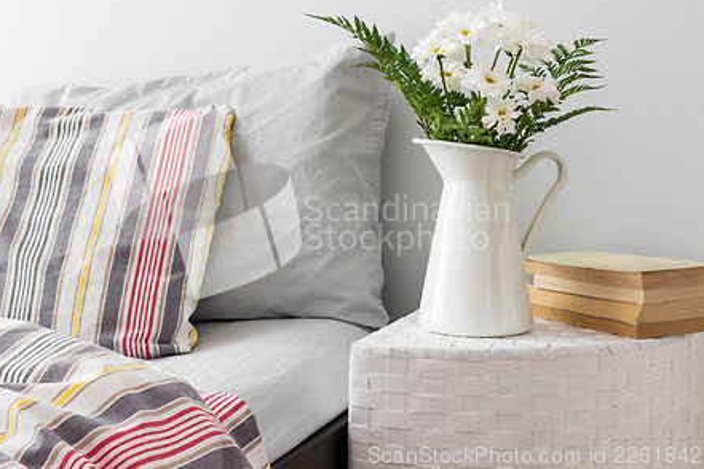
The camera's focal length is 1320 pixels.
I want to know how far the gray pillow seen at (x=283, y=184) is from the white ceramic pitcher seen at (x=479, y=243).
around 0.39 metres

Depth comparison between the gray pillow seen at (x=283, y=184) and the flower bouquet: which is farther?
the gray pillow

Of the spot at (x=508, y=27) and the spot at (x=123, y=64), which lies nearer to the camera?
the spot at (x=508, y=27)

